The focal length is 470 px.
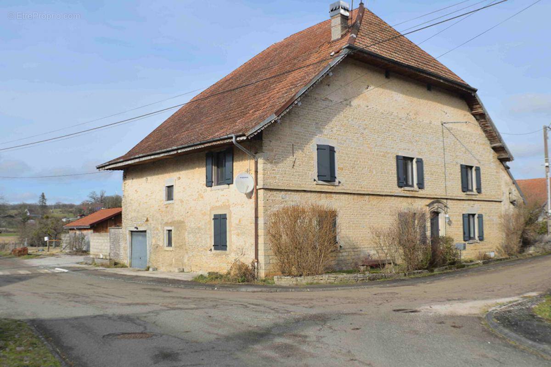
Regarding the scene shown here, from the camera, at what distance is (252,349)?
245 inches

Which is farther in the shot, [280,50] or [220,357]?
[280,50]

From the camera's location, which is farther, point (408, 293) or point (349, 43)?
point (349, 43)

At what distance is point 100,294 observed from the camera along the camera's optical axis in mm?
12367

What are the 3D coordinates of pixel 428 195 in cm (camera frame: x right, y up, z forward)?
(672, -53, 2053)

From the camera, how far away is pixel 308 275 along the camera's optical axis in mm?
14141

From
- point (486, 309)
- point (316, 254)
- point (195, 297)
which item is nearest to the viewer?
point (486, 309)

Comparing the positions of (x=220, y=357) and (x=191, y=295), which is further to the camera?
(x=191, y=295)

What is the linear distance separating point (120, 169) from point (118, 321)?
1548 centimetres

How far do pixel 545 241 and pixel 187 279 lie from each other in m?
19.7

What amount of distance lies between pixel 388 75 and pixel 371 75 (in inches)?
46.4

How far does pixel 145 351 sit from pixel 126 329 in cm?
151

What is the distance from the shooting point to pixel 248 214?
1511 centimetres

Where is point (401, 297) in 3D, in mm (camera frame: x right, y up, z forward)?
(2974, -2693, 11039)

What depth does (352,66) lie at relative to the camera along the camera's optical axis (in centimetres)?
1791

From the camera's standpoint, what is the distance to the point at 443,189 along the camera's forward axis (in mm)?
21391

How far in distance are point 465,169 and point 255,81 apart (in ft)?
36.8

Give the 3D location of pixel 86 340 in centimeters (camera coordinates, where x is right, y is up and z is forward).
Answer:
(-277, -230, 685)

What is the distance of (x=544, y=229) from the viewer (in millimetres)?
26672

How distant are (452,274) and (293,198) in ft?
20.0

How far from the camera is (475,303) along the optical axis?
9.90 metres

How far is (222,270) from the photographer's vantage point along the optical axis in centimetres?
1598

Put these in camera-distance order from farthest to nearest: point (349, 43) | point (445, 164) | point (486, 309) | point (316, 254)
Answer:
point (445, 164) → point (349, 43) → point (316, 254) → point (486, 309)
